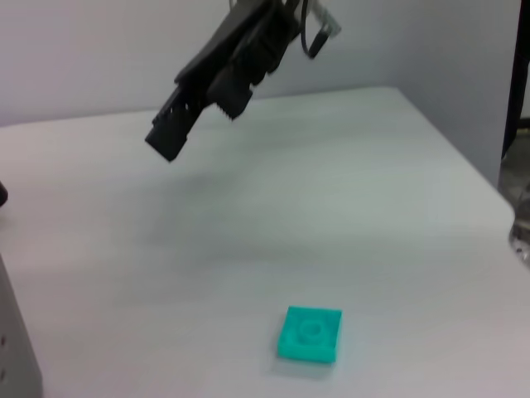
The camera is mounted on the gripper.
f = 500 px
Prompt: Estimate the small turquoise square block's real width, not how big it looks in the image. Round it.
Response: 0.03 m or so.

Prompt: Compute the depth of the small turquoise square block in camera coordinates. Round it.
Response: 0.28 m or so.

